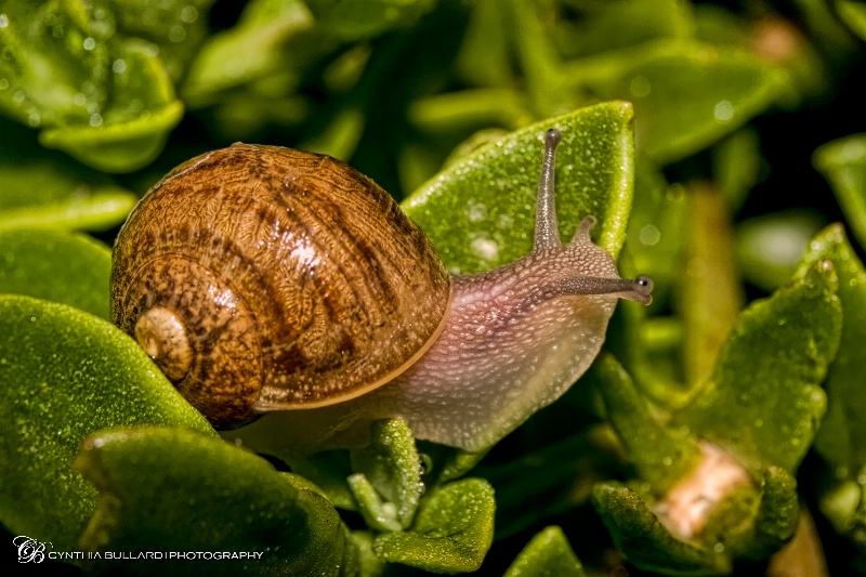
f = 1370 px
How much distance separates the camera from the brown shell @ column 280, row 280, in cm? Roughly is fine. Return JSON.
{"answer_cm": 10}

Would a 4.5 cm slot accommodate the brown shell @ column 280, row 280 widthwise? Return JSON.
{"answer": true}

